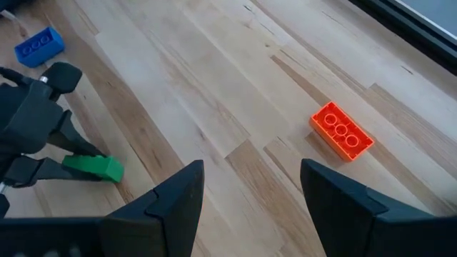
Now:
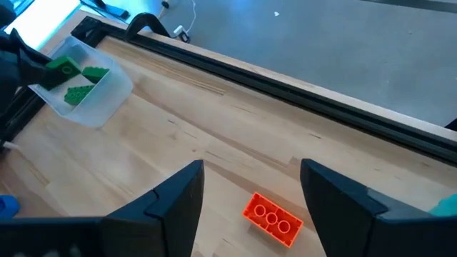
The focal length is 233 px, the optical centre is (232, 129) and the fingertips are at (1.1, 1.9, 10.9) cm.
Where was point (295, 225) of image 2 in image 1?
[364, 142]
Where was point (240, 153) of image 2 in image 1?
[319, 62]
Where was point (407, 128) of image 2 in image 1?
out of view
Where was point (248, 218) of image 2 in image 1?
[317, 122]
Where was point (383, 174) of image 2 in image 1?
out of view
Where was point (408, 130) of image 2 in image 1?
out of view
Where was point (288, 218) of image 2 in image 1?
[358, 134]
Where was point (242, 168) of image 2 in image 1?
[316, 78]
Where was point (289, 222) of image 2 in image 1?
[359, 138]
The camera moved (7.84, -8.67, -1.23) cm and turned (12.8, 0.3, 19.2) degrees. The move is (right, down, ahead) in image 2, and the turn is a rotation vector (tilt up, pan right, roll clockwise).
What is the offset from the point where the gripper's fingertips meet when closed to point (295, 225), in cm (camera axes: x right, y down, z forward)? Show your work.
Same point in image 1: (364, 142)
Lens distortion: small
With the camera's turn undone = (364, 142) rotated by (-12.8, -0.3, -19.2) degrees = (370, 149)
Disparity in y = 149 - 225 = -76 px
Pixels from centre = 149 - 129 = 20 px
Depth = (focal length * move down - pixels from centre * move ahead) / disparity = (233 * (-8.67) - 20 * (-1.23)) / (-76) = (-2020.11 - (-24.6)) / (-76) = -1995.51 / (-76) = 26.3 cm
Right of the camera = (x - centre x) * depth / focal length = (295 - 232) * 26.3 / 233 = 7.1 cm
Down from the camera = (y - centre y) * depth / focal length = (225 - 129) * 26.3 / 233 = 10.8 cm
From the fingertips = (right, down, depth) - fingertips = (7.1, 10.8, 26.3) - (1.1, 1.9, 10.9) = (6.0, 8.9, 15.4) cm
Would the fingertips close on that exact spot? no
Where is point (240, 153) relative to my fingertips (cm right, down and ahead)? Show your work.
Same point in image 1: (319, 62)
Lens distortion: small
With the camera's turn undone = (319, 62) rotated by (-12.8, -0.3, -19.2) degrees = (296, 92)
Disparity in y = 92 - 153 = -61 px
Pixels from centre = 92 - 129 = -37 px
Depth = (focal length * move down - pixels from centre * move ahead) / disparity = (233 * (-8.67) - (-37) * (-1.23)) / (-61) = (-2020.11 - 45.51) / (-61) = -2065.62 / (-61) = 33.9 cm
Right of the camera = (x - centre x) * depth / focal length = (240 - 232) * 33.9 / 233 = 1.2 cm
Down from the camera = (y - centre y) * depth / focal length = (153 - 129) * 33.9 / 233 = 3.5 cm
From the fingertips = (right, down, depth) - fingertips = (1.2, 3.5, 33.9) - (1.1, 1.9, 10.9) = (0.1, 1.6, 23.0) cm
Would the fingertips close on that exact spot? no
